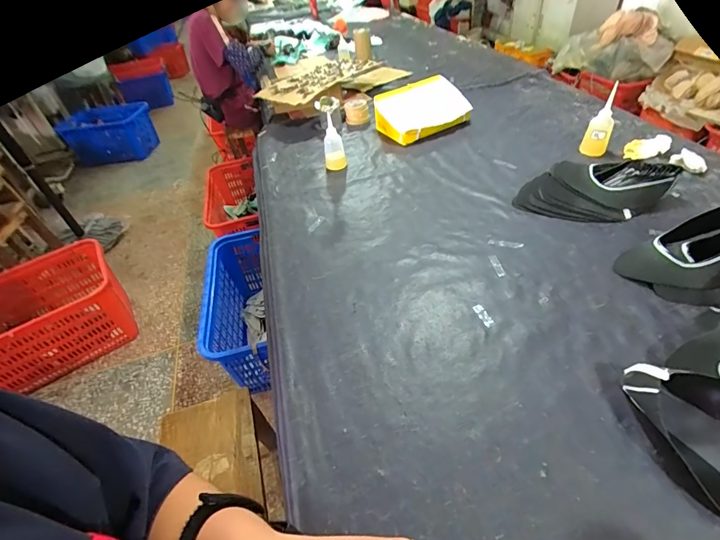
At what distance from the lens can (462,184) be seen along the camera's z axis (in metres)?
1.018

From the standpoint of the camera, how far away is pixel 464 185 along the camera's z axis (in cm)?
100.9

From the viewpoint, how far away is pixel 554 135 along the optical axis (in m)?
1.145

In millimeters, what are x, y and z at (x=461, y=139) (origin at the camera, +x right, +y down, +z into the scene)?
(333, -428, 1190)

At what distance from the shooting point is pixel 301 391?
59.4cm

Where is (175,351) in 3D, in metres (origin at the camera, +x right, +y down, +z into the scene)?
(-0.824, 0.365, 1.628)

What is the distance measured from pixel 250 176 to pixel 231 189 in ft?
0.648

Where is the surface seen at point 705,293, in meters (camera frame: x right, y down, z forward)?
(0.620, 0.042, 0.652)

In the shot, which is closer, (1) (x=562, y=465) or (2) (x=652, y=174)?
(1) (x=562, y=465)

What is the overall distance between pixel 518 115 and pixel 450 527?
4.181 ft

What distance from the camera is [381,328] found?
2.227 feet

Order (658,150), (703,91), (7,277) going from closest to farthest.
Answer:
(658,150), (7,277), (703,91)

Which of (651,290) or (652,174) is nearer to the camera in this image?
(651,290)

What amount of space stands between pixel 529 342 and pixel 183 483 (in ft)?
1.801

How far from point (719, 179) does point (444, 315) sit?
811 millimetres

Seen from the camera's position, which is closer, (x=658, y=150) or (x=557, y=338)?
(x=557, y=338)

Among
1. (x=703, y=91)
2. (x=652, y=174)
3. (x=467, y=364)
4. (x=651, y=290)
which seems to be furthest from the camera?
(x=703, y=91)

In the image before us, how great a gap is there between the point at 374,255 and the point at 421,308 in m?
0.192

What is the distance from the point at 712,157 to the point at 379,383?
106.2 cm

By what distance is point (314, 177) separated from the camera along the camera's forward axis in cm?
109.3

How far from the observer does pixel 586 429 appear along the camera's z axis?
51.0 cm

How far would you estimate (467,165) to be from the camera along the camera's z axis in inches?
41.93

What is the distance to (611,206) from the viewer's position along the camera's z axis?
2.805 ft
